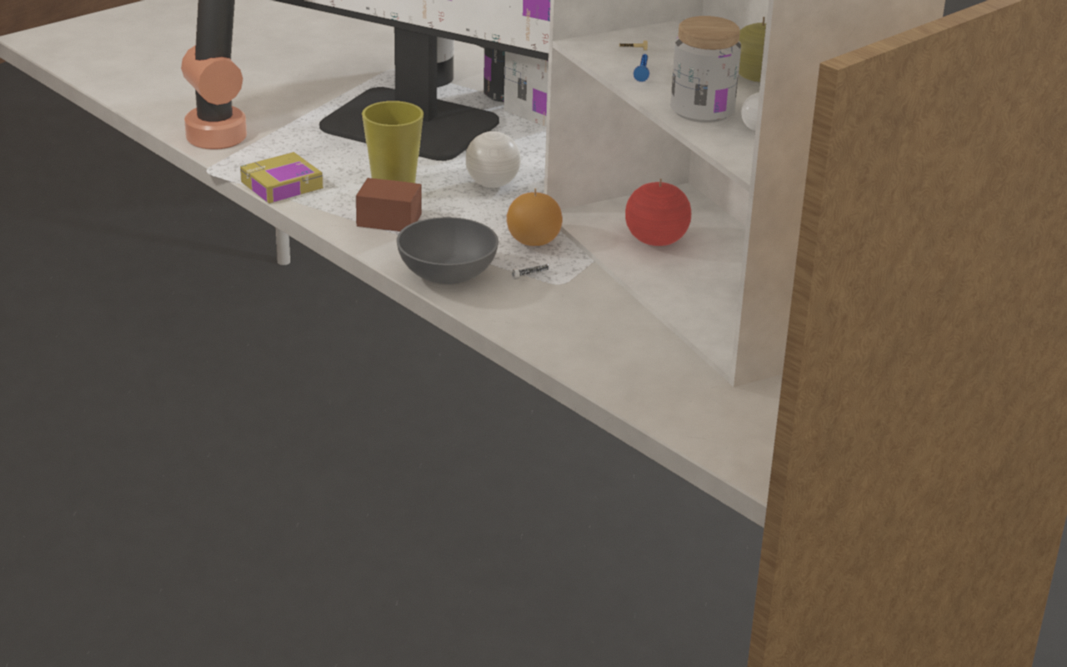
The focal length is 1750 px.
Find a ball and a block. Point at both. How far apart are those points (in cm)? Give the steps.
Ball: at (493, 159), depth ≈ 229.3 cm
Block: at (388, 204), depth ≈ 220.9 cm
Offset across the image ≈ 14.6 cm
Depth offset = 229.3 − 220.9 = 8.4 cm
Total distance = √(offset across the image² + depth offset²) = √(14.6² + 8.4²) = 16.8 cm
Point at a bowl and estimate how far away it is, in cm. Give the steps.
Pixel: (447, 248)
Opposite edges: (398, 250), (496, 250)
Apparent size = 496 − 398 = 98 px
Real size ≈ 11.9 cm
Depth = focal length × real size ÷ apparent size = 1750 × 11.9 ÷ 98 = 212.5 cm
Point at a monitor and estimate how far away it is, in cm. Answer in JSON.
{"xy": [419, 61], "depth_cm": 245.4}
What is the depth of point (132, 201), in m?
4.125
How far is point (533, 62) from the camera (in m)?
2.483
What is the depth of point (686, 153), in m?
2.329
